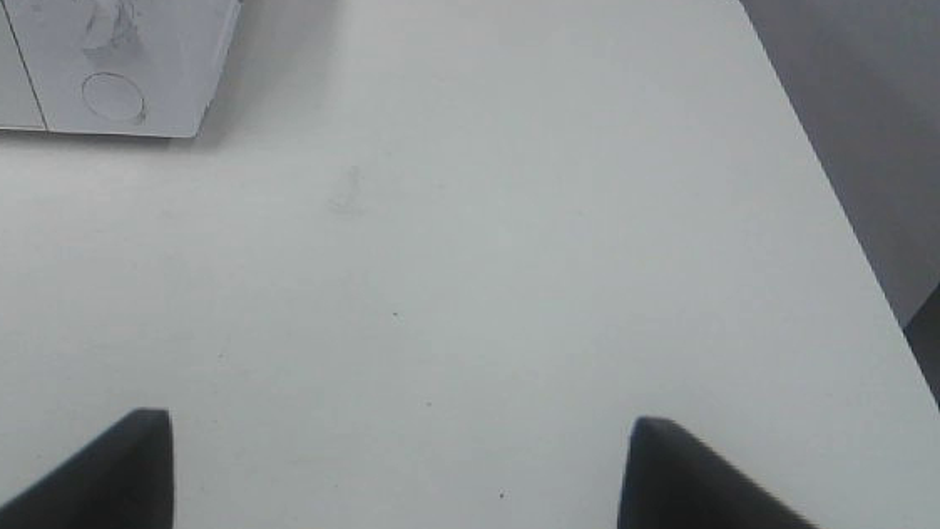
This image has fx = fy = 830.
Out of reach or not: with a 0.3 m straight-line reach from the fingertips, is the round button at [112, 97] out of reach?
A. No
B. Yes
B
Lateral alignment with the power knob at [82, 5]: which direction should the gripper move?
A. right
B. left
B
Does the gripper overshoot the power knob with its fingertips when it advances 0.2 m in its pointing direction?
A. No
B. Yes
A
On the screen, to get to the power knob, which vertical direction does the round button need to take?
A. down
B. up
B
